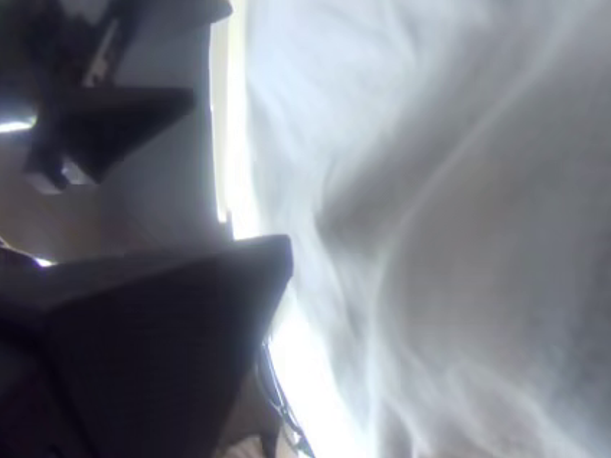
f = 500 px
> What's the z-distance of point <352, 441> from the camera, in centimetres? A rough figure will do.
Depth: 35 cm.
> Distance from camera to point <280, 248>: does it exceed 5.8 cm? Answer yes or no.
Yes.
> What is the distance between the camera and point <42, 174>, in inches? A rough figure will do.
Maybe 10 in.
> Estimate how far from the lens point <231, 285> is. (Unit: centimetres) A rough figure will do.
9 cm or so.
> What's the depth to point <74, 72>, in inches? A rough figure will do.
11 in or so.
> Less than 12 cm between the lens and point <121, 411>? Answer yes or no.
Yes.
